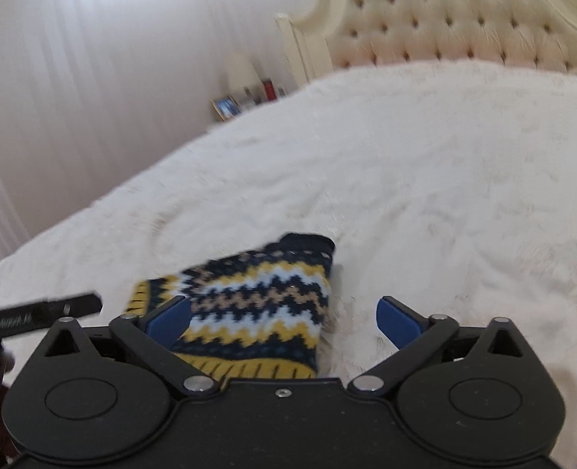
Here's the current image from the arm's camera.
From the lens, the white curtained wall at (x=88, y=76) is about 105.7 cm away.
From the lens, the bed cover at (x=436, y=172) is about 39.8 cm away.
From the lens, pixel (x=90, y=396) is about 4.4 cm away.
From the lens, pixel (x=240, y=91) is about 161.0 cm away.
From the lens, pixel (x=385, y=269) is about 26.7 cm away.
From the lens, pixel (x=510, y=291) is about 20.5 cm away.
